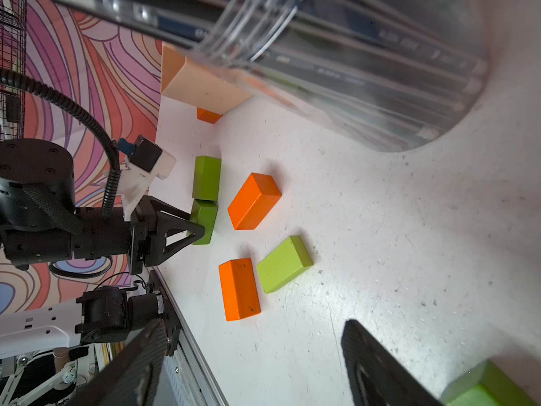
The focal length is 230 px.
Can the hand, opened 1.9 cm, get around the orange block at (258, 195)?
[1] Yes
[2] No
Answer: [2] No
